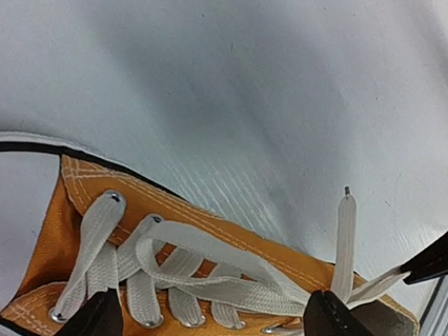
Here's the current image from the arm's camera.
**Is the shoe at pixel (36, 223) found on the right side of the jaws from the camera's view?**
No.

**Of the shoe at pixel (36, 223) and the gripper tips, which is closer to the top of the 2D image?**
The shoe at pixel (36, 223).

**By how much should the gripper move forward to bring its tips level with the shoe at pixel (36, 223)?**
Around 0.7 in.

